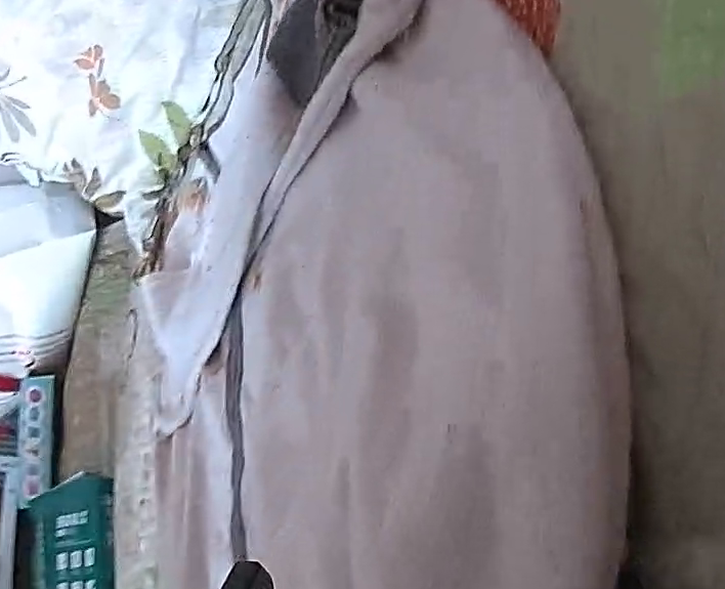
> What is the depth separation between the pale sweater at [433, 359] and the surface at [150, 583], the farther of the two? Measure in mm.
361 mm
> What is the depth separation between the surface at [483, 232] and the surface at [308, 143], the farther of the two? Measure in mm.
118 mm
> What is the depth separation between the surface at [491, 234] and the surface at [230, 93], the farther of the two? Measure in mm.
372 mm
